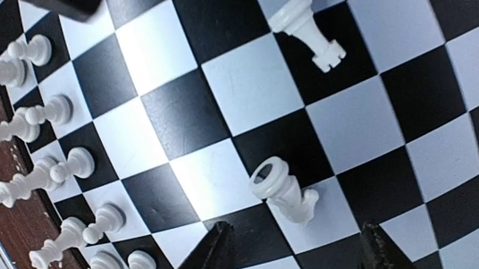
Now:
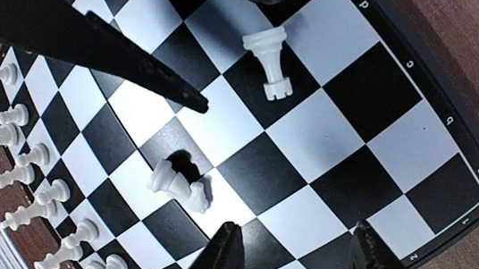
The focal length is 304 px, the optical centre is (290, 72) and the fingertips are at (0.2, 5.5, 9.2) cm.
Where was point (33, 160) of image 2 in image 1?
[49, 117]
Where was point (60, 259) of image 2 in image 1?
[62, 247]
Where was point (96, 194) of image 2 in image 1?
[138, 179]
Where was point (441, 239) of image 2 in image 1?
out of view
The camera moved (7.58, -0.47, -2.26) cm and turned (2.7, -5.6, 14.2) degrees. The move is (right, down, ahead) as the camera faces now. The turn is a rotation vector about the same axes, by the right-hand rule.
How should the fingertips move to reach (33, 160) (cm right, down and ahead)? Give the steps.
Match in image 1: (49, 117)
Lens distortion: too large to triangulate
Depth: about 14.6 cm
Right of the camera: about -17.2 cm
Down from the camera: about 5.8 cm
From the fingertips = (right, down, depth) - fingertips = (-17.2, 5.8, 14.6) - (0.2, 5.5, 9.2) = (-17.4, 0.3, 5.4) cm
If I closed now, would that point be between the fingertips? no
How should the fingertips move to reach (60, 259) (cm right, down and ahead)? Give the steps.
Match in image 1: (62, 247)
Lens distortion: too large to triangulate
Depth: about 13.8 cm
Right of the camera: about -15.8 cm
Down from the camera: about 12.8 cm
From the fingertips = (right, down, depth) - fingertips = (-15.8, 12.8, 13.8) - (0.2, 5.5, 9.2) = (-16.0, 7.3, 4.6) cm
If I closed now, would that point be between the fingertips? no
